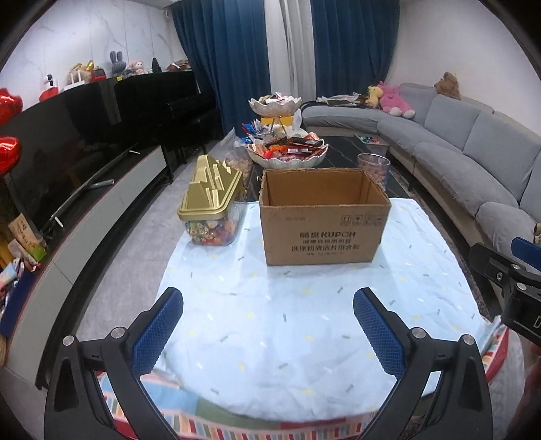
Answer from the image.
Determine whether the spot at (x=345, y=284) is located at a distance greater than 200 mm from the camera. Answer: yes
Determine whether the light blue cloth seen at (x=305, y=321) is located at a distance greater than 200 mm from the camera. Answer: yes
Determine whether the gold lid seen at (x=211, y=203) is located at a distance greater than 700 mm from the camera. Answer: no
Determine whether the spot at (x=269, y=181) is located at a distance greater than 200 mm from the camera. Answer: yes
